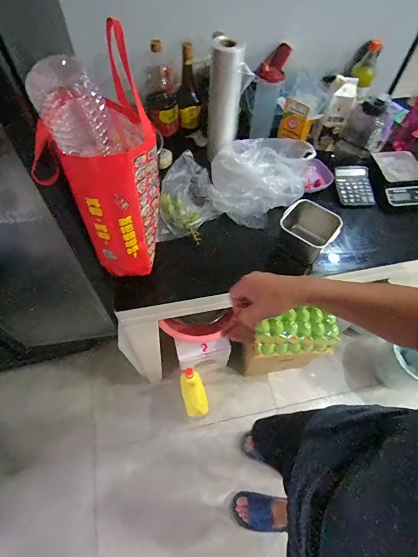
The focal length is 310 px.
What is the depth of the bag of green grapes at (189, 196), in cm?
91.8
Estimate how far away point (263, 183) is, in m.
0.895
